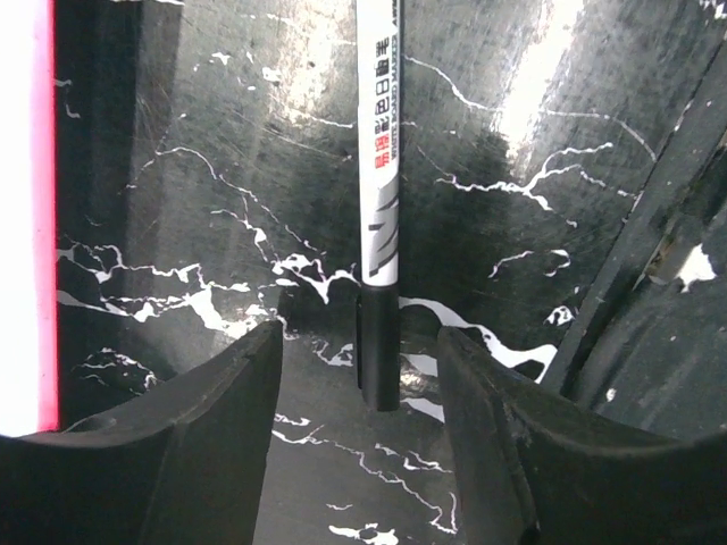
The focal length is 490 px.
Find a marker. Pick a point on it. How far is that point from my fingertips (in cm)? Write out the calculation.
Where the fingertips would meet: pixel (357, 335), depth: about 14.9 cm
Marker: pixel (381, 170), depth: about 12.5 cm
Forward = object depth - fingertip depth = 12.5 - 14.9 = -2.4 cm
Right of the fingertips: about 0.6 cm
Down from the fingertips: about -4.5 cm
Distance = sqrt(forward^2 + right^2 + down^2) = sqrt((-2.4)^2 + 0.6^2 + (-4.5)^2) = 5.1 cm
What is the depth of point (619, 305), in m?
0.145
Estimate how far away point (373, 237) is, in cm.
13.2
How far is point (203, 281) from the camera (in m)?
0.152
